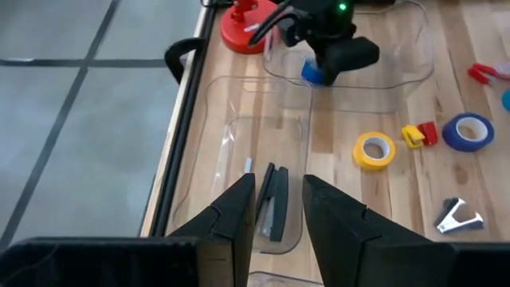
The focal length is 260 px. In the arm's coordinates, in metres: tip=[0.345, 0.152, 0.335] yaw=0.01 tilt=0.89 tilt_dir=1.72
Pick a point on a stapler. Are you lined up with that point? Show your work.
Stapler: pixel (273, 203)
Going straight down, the gripper lands at: (302, 265)
Error right in the picture ≈ -0.035 m
Error up in the picture ≈ 0.085 m
Picture right, in the arm's axes = (cos(yaw), sin(yaw)) = (cos(0.01), sin(0.01)) = (1.000, 0.010)
Picture up, in the arm's axes = (-sin(yaw), cos(yaw)) = (-0.010, 1.000)
Move = error right × picture right + error up × picture up = -0.035 × (1.000, 0.010) + 0.085 × (-0.010, 1.000) = (-0.036, 0.085) m
Target = tip + move = (0.345, 0.152) + (-0.036, 0.085) = (0.309, 0.237) m
Length of the move = √((-0.036)² + 0.085²) = 0.092 m
Lined up (within 0.02 m)? 0.092 ≥ 0.02, so no
